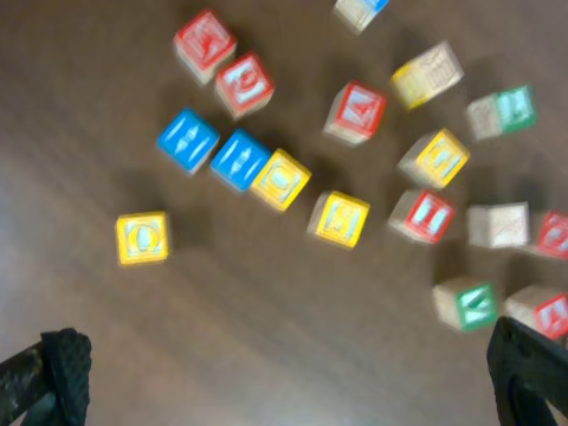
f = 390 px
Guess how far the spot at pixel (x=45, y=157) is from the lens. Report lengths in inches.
It's roughly 10.8 in from the lens.
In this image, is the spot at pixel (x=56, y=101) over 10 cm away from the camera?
Yes.
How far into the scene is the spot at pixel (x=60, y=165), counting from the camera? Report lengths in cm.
Looks like 27.6 cm.
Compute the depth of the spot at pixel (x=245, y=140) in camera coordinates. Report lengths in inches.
Estimated at 10.5 in.
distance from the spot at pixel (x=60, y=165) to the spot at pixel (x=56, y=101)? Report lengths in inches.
Around 1.9 in, point to point.
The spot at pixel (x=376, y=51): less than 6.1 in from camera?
No.
